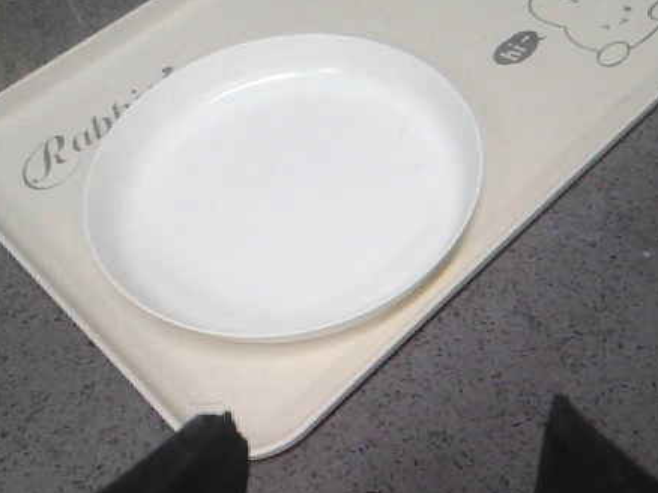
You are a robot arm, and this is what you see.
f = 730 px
What distance separates the white plate from the camera?
A) 182 mm B) 359 mm
B

How far off is the cream rectangular tray at (x=556, y=83) from the white plate at (x=292, y=181)?
A) 288 mm B) 105 mm C) 206 mm D) 147 mm
D

Where along the depth axis is the cream rectangular tray, counting from the camera?
A) 187 mm B) 383 mm C) 44 mm D) 91 mm
B

the white plate how wide
A) 183 mm B) 639 mm C) 278 mm D) 421 mm
A

